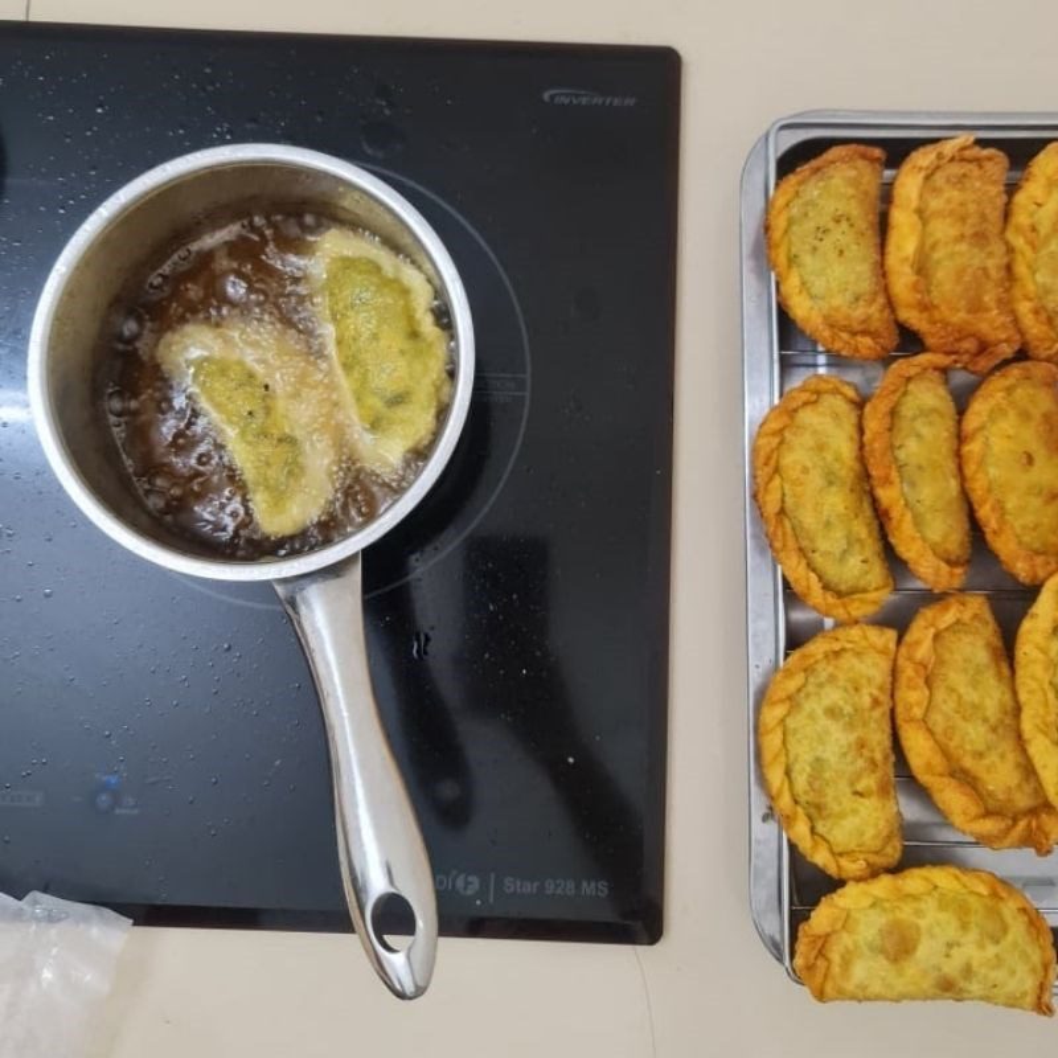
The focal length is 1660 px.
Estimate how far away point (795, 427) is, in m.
0.735
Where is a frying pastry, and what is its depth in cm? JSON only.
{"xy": [836, 751], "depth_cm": 72.7}
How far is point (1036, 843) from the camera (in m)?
0.721
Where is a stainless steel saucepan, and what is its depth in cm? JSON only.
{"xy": [307, 574], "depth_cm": 61.8}
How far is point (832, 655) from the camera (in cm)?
73.0
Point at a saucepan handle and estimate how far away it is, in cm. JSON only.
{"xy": [363, 778], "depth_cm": 61.1}
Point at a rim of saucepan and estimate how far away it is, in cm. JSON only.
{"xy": [123, 206], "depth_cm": 64.3}
